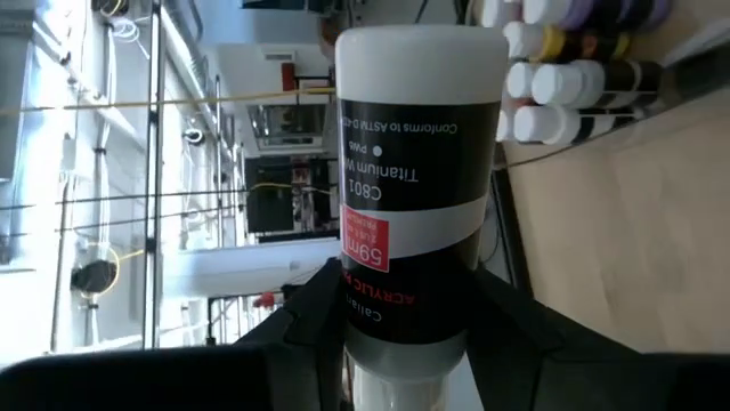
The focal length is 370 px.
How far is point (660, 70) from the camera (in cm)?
25.5
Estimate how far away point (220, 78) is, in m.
5.93
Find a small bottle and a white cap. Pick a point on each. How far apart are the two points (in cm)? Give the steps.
Small bottle: at (582, 85), depth ~ 24.3 cm
White cap: at (559, 78), depth ~ 24.3 cm
Gap across the image ~ 1.6 cm
Depth gap = 24.3 - 24.3 = 0.0 cm
Straight-line distance = sqrt(gap across the image**2 + depth gap**2) = sqrt(1.6**2 + 0.0**2) = 1.6 cm
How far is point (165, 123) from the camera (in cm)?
414.2
